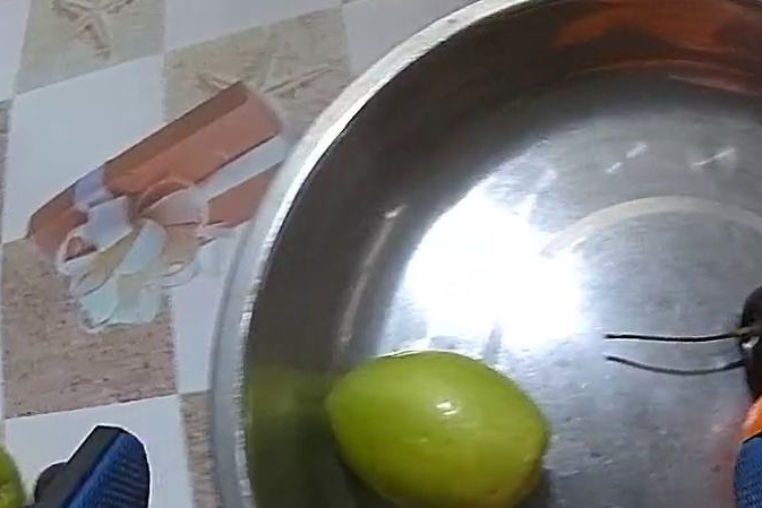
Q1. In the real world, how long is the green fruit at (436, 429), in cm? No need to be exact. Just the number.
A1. 5

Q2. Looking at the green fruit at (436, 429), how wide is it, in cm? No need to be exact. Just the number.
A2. 4

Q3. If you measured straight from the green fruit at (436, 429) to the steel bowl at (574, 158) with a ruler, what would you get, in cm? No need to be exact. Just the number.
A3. 9

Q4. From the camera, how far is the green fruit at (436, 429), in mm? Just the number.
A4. 144

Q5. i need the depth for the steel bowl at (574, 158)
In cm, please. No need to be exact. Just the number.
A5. 20

